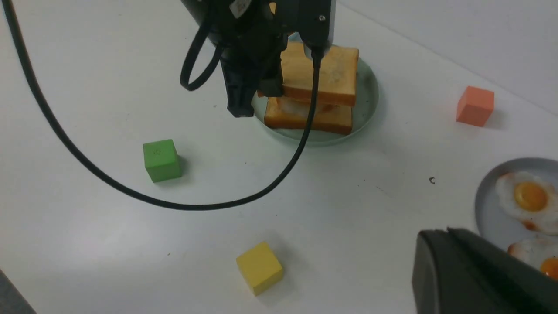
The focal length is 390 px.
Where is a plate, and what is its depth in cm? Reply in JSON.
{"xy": [502, 230], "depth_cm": 45.6}
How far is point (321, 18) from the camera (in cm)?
36.0
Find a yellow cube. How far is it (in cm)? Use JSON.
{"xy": [260, 268], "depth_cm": 39.6}
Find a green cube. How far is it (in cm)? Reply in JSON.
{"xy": [161, 160], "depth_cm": 46.1}
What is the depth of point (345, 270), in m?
0.432
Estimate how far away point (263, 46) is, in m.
0.376
